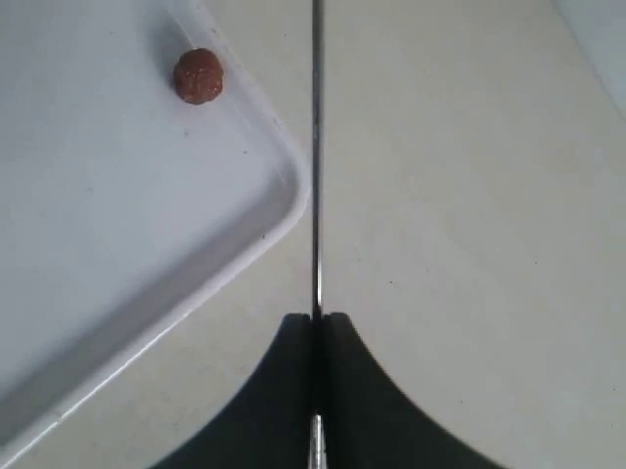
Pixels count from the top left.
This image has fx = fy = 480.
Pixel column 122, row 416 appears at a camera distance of 19.0 cm.
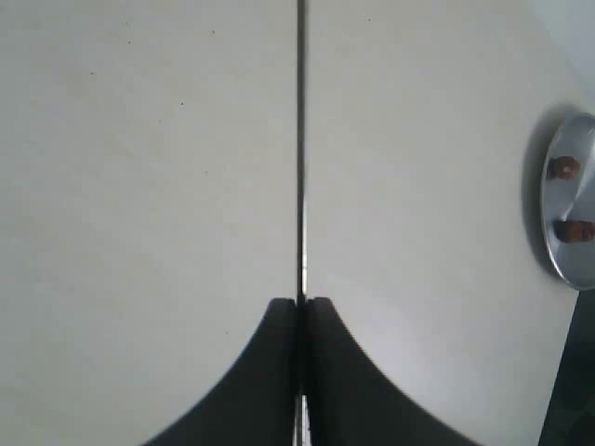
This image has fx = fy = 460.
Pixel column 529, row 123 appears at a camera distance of 48.1 cm.
